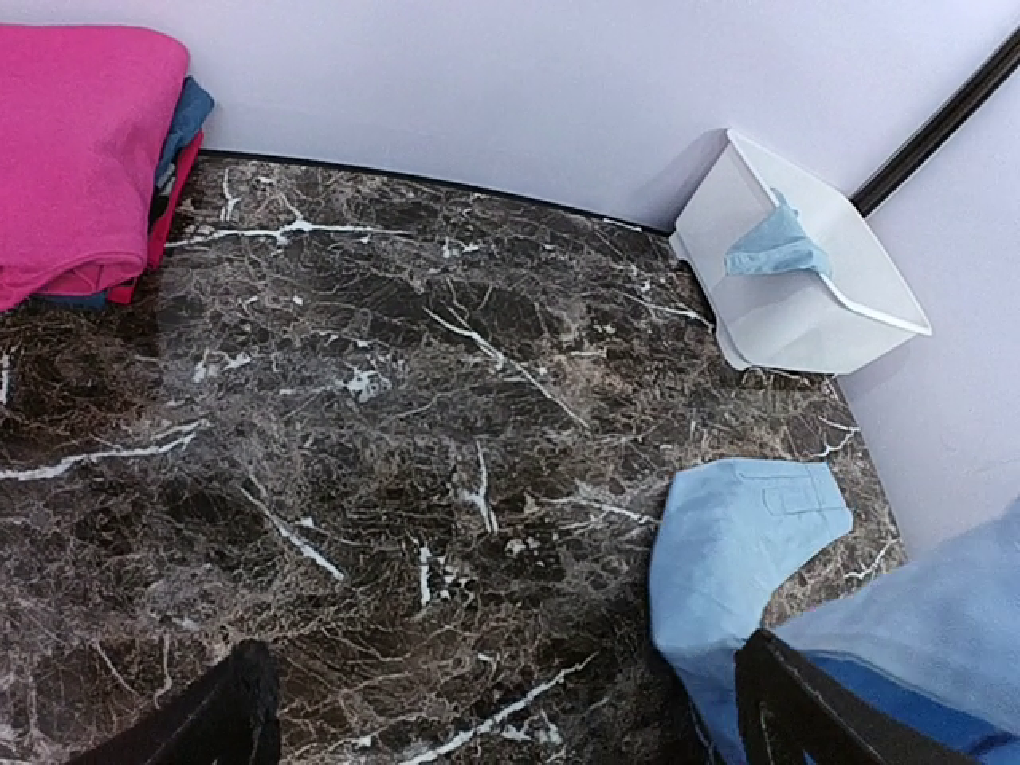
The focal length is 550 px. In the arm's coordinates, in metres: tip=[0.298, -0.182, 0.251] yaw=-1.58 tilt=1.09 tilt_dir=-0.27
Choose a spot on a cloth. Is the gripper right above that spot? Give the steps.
Cloth: pixel (745, 521)
Spot straight below the gripper: (326, 696)
Offset right in the picture ≈ 0.351 m
Offset up in the picture ≈ 0.149 m
Picture right, in the arm's axes = (cos(yaw), sin(yaw)) = (cos(-1.58), sin(-1.58)) = (-0.009, -1.000)
Picture up, in the arm's axes = (-sin(yaw), cos(yaw)) = (1.000, -0.009)
Move = offset right · picture right + offset up · picture up = 0.351 · (-0.009, -1.000) + 0.149 · (1.000, -0.009) = (0.146, -0.352) m
Target = tip + move = (0.298, -0.182) + (0.146, -0.352) = (0.444, -0.534) m
Length of the move = √(0.146² + (-0.352)²) = 0.381 m
Lined up (within 0.02 m)? 0.381 ≥ 0.02, so no
